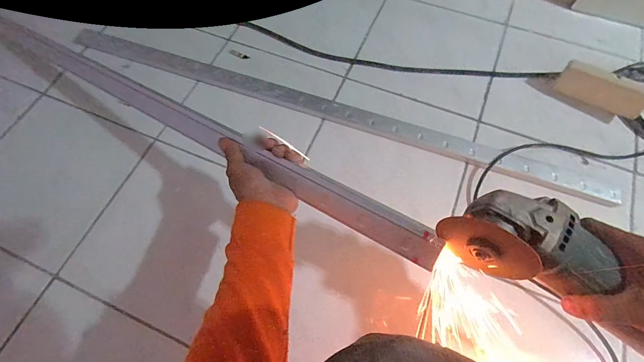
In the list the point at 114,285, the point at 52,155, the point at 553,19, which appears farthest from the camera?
the point at 553,19

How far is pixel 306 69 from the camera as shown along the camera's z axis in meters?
0.731

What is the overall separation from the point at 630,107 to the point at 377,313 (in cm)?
61.7

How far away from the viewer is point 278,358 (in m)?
0.298

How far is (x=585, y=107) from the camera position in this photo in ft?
2.217

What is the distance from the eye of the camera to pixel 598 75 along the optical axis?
632 millimetres

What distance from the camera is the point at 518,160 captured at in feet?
2.053

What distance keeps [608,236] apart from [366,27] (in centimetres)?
63.1

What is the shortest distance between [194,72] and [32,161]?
0.373 m

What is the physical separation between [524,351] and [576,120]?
469 mm

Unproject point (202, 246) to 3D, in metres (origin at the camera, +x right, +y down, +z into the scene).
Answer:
(-0.223, 0.123, 0.619)

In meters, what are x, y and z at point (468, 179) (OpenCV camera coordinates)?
(0.278, -0.003, 0.631)

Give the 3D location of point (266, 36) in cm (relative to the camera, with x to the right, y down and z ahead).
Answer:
(-12.9, -33.9, 77.6)

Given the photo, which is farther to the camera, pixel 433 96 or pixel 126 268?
pixel 433 96

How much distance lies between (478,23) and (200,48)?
0.659 metres

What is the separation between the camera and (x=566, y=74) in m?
0.666

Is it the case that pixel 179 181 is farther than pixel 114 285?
Yes

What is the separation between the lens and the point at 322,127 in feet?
2.232

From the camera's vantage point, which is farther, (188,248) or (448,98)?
(448,98)

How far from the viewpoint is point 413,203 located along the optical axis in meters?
0.628

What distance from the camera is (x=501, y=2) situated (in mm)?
808

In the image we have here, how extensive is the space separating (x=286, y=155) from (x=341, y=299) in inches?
11.22

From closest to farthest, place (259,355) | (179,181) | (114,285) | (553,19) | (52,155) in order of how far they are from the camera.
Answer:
(259,355) < (114,285) < (179,181) < (52,155) < (553,19)
